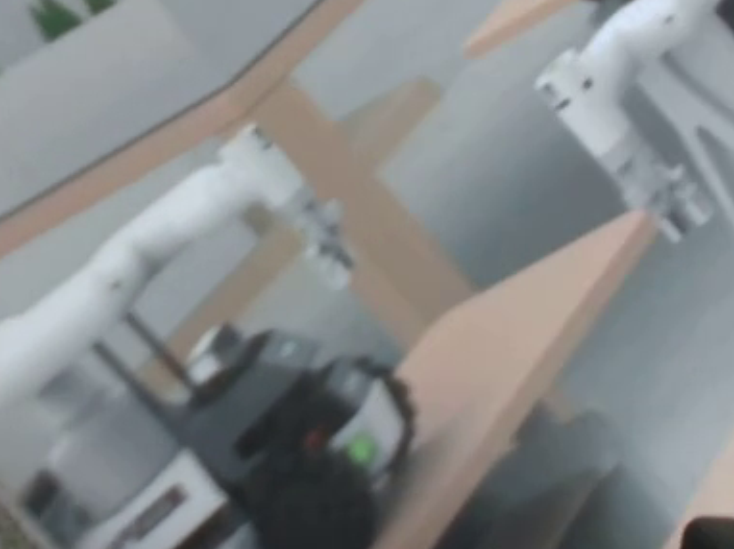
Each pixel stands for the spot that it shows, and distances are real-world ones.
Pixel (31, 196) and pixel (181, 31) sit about twenty-eight millimetres from each other.
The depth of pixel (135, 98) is one hundred forty-six millimetres.
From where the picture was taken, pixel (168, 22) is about one hundred forty-seven millimetres away.
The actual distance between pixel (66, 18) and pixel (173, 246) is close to thirty-one millimetres.
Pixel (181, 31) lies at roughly one hundred forty-seven millimetres from the camera.
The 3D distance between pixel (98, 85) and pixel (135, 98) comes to five millimetres.
